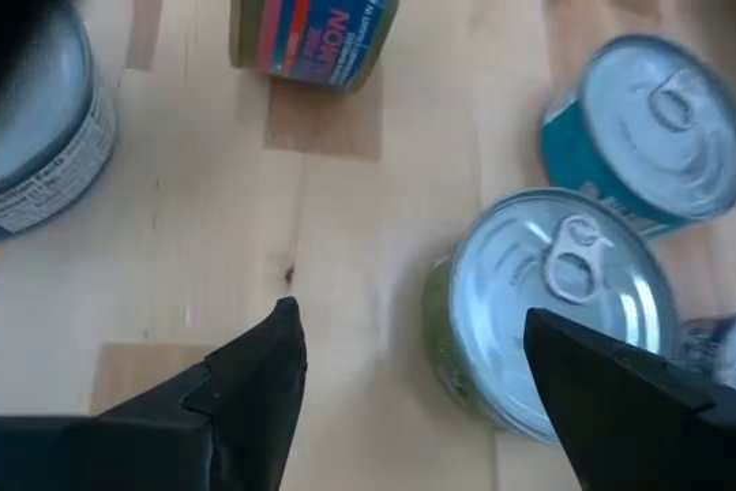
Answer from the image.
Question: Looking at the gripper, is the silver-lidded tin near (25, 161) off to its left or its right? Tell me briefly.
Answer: Left, no doubt.

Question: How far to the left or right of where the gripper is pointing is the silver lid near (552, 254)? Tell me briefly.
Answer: About 5 cm right, I think.

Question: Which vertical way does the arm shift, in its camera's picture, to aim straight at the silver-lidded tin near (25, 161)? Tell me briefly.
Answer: It's up.

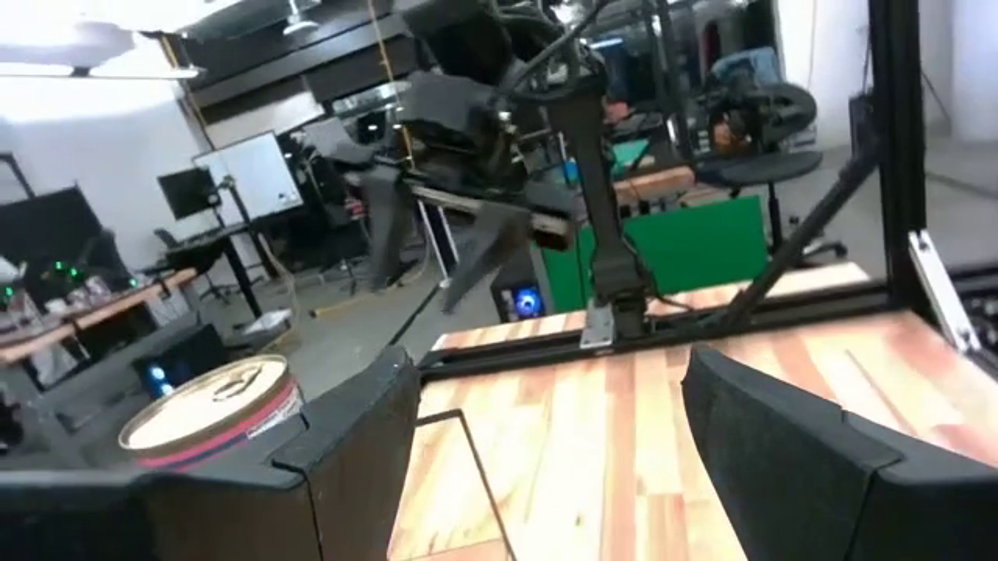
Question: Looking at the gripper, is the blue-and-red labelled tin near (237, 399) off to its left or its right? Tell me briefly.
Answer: Left, no doubt.

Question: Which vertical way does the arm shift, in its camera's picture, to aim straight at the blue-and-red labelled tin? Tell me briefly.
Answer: It's down.

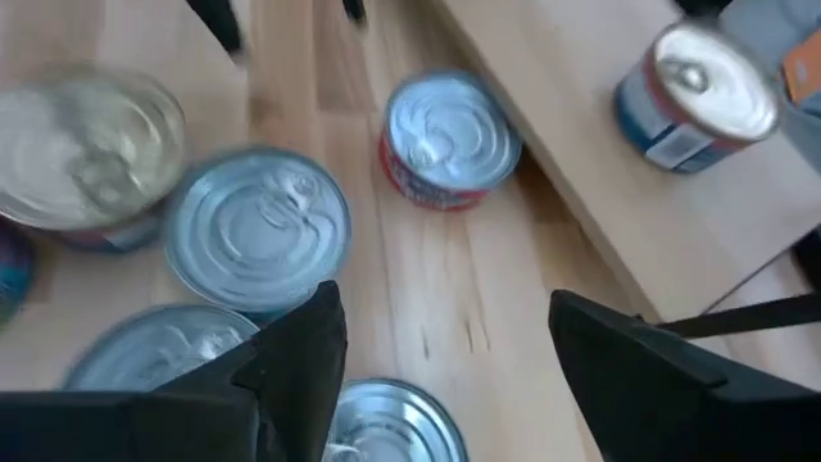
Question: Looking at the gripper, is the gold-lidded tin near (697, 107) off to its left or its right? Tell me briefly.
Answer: Right, no doubt.

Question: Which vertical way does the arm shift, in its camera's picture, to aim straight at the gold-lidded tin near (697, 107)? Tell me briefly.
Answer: It's up.

